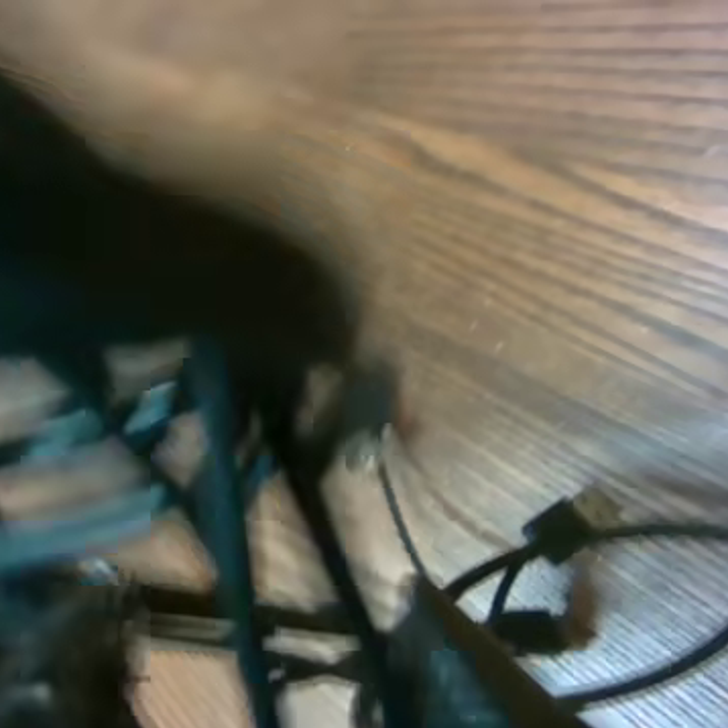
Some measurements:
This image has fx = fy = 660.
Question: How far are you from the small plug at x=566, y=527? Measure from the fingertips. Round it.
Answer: 17 cm

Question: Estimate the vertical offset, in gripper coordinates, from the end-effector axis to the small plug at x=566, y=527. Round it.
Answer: 7 cm down

